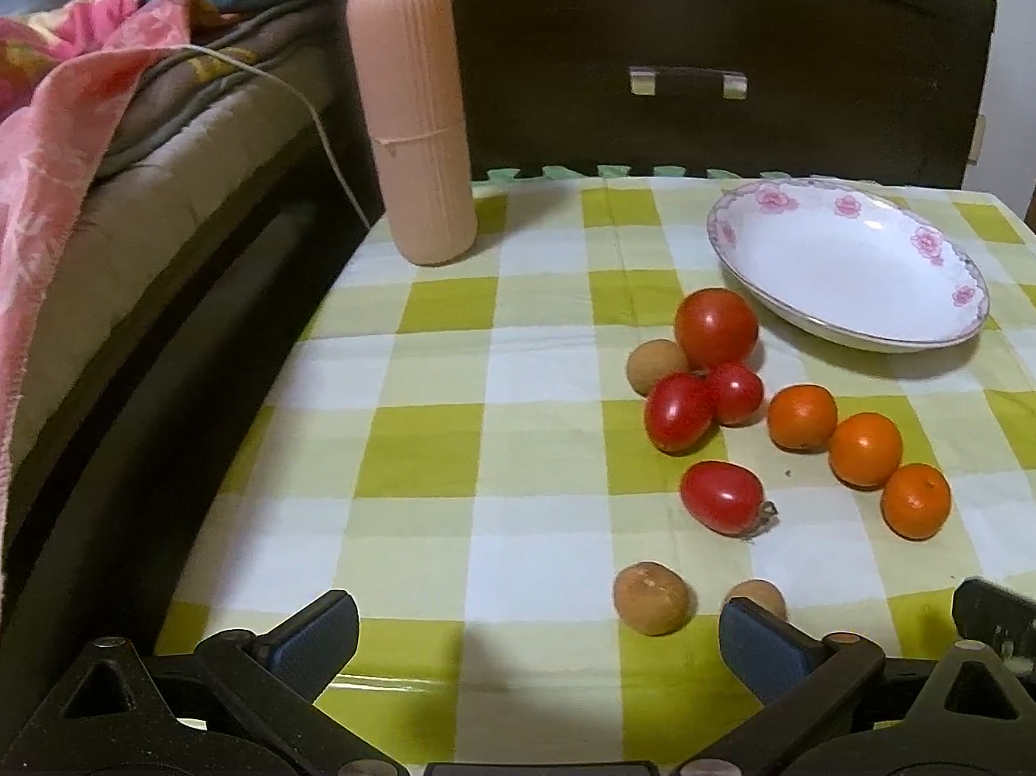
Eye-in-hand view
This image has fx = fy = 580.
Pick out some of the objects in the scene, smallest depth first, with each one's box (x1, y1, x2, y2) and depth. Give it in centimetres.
1. brown round fruit: [723, 579, 788, 620]; 18.8 cm
2. brown round fruit: [613, 561, 691, 636]; 19.2 cm
3. orange tomato: [881, 463, 952, 540]; 20.7 cm
4. beige mattress: [9, 47, 336, 536]; 21.1 cm
5. red tomato: [680, 461, 776, 537]; 21.6 cm
6. orange tomato: [829, 413, 903, 489]; 22.3 cm
7. orange tomato: [767, 385, 838, 451]; 23.5 cm
8. red tomato: [644, 372, 713, 453]; 24.3 cm
9. red tomato: [707, 361, 764, 426]; 25.2 cm
10. red tomato: [674, 288, 759, 369]; 26.3 cm
11. brown round fruit: [626, 339, 689, 397]; 26.5 cm
12. white floral bowl: [708, 179, 989, 352]; 33.1 cm

